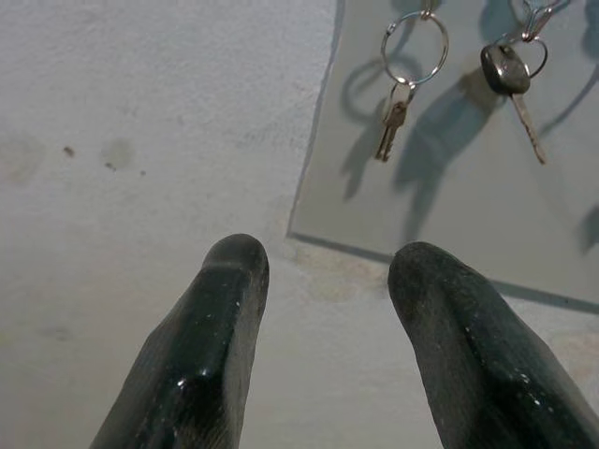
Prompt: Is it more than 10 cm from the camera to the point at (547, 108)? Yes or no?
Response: yes

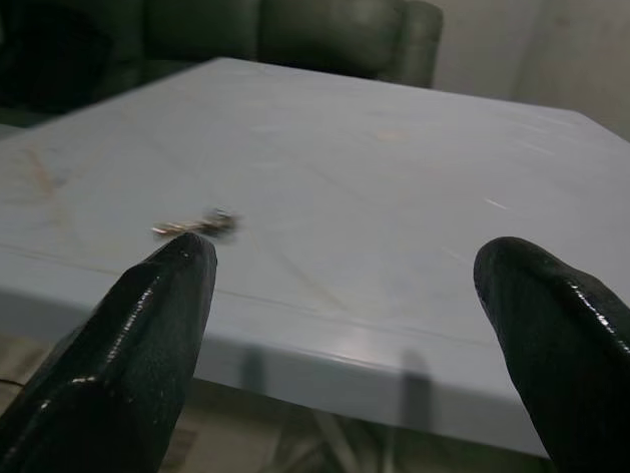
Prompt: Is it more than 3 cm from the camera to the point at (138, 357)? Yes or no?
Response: yes

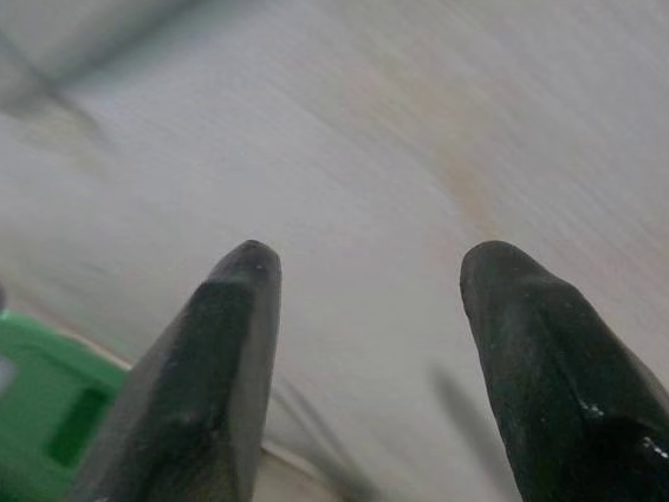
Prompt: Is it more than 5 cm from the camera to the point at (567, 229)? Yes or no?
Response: yes

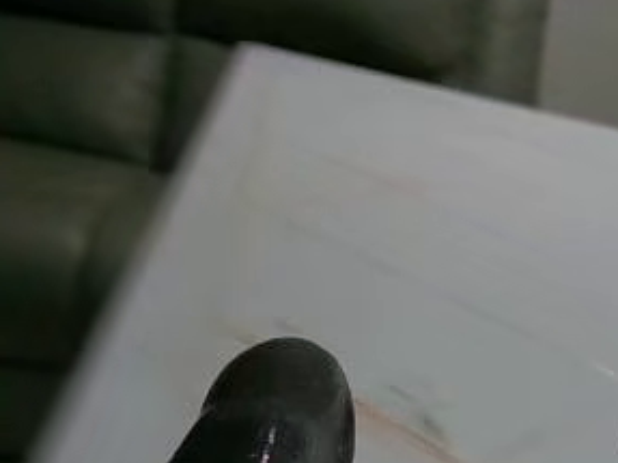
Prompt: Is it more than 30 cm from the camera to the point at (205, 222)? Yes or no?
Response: yes

